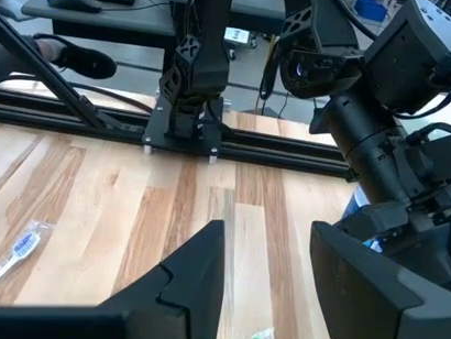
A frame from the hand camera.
Is the bagged toothbrush at [37, 231] less than 0.6 m away from the gripper tips or not? True or false?
true
